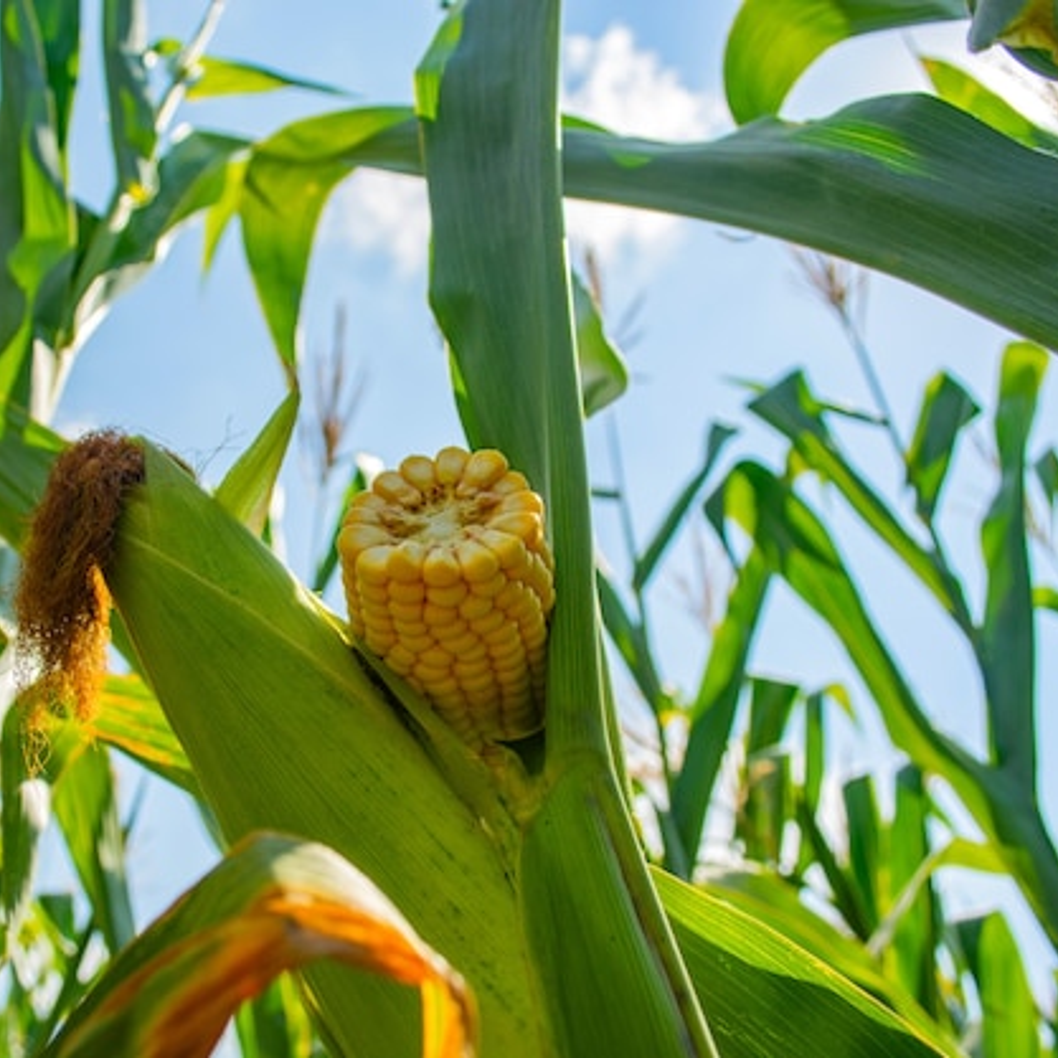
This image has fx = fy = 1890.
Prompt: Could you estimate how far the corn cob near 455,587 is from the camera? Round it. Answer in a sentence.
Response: I'd estimate 42 cm.

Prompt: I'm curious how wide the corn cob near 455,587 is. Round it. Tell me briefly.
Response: Best guess: 5 cm.

